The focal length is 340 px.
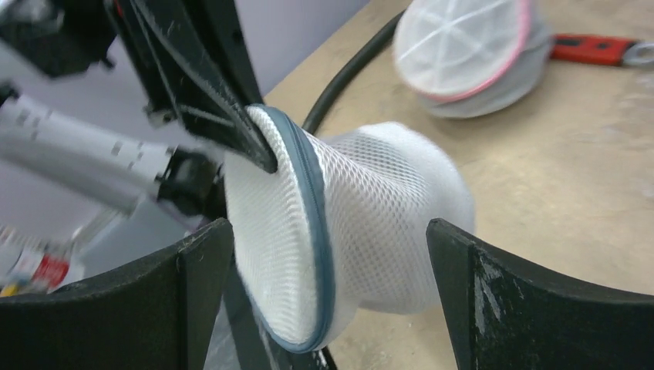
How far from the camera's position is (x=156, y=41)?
188mm

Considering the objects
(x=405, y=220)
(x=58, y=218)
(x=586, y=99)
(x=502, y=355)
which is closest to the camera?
(x=502, y=355)

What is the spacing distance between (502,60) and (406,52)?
11.0 centimetres

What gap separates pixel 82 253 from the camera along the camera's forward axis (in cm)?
81.0

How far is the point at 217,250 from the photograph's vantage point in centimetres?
12.9

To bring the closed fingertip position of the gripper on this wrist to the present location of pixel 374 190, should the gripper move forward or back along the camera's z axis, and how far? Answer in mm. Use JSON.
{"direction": "forward", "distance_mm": 26}

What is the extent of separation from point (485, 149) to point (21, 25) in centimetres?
45.7

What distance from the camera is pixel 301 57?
0.767 m

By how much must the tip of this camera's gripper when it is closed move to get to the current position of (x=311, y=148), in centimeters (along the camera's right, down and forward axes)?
(-0.9, -3.6, 1.4)

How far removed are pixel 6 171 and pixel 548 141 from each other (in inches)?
44.31

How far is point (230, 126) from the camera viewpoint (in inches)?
8.02

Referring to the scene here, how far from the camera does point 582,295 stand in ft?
0.210

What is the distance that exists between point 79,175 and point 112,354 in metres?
0.784

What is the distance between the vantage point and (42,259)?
69.0cm

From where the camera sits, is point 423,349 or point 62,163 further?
point 62,163

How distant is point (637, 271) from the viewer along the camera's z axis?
0.284 m

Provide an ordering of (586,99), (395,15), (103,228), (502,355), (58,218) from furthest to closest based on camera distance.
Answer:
(58,218) > (103,228) > (395,15) > (586,99) > (502,355)

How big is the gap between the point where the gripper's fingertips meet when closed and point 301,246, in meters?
0.031

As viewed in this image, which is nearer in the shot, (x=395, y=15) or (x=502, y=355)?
(x=502, y=355)

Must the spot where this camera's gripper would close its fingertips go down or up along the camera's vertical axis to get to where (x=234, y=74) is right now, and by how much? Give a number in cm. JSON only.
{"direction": "up", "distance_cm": 8.5}

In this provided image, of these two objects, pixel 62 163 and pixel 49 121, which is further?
pixel 62 163

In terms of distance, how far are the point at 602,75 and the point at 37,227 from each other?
4.267 feet

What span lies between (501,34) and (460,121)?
0.119m

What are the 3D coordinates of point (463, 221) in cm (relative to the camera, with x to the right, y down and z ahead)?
(9.3, 2.2, 24.0)

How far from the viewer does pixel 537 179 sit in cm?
36.3

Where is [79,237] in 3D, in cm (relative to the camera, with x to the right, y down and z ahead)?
(-68.9, 12.8, 90.0)

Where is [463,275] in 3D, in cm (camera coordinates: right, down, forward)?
(4.3, 2.8, 11.0)
